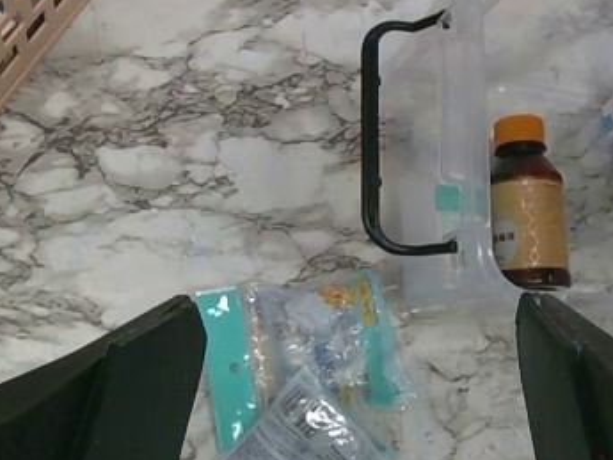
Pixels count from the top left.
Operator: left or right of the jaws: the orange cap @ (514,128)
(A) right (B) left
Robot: (A) right
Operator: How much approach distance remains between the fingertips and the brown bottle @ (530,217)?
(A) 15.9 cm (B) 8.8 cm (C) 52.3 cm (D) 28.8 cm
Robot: (A) 15.9 cm
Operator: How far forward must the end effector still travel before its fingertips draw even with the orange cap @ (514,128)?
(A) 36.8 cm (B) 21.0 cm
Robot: (B) 21.0 cm
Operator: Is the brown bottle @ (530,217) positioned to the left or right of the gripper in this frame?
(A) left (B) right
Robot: (B) right
